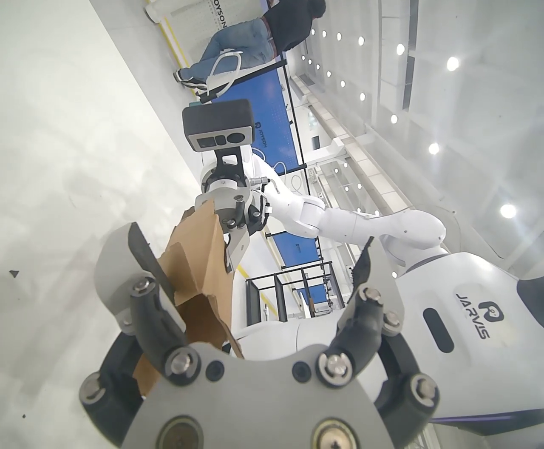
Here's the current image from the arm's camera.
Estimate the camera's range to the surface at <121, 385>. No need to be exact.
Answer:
6 centimeters
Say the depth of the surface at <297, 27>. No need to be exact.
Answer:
184 centimeters
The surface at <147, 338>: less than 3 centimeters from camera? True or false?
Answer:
false
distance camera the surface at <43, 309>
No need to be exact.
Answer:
19 centimeters
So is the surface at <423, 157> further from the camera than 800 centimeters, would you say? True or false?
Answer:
false
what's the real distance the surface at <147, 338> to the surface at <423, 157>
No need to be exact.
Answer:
486 centimeters
